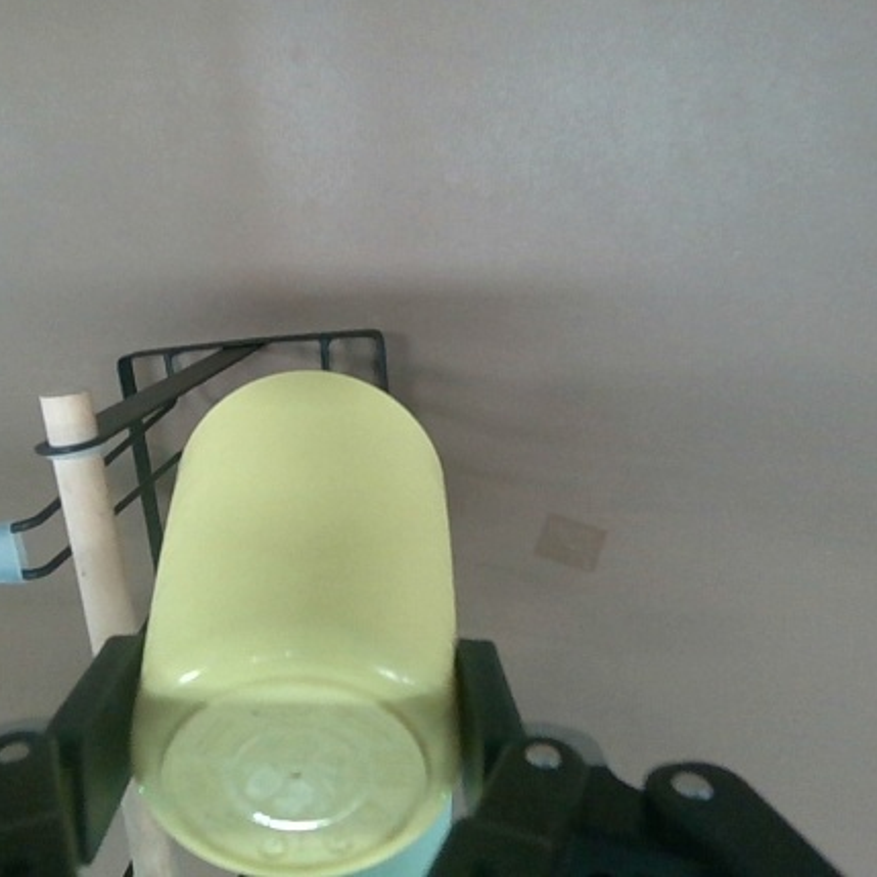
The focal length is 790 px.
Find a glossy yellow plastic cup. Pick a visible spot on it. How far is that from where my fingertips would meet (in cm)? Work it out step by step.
Where the fingertips would meet: at (306, 677), depth ~ 16.4 cm
Glossy yellow plastic cup: at (297, 732), depth ~ 13.4 cm
Forward = object depth - fingertip depth = 13.4 - 16.4 = -3.0 cm
Right of the fingertips ~ 0.0 cm
Down from the fingertips ~ -0.1 cm
Distance = sqrt(forward**2 + right**2 + down**2) = sqrt((-3.0)**2 + 0.0**2 + (-0.1)**2) = 3.0 cm
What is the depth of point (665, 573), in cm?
37.7
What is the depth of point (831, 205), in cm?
33.1
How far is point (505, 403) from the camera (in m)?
0.37
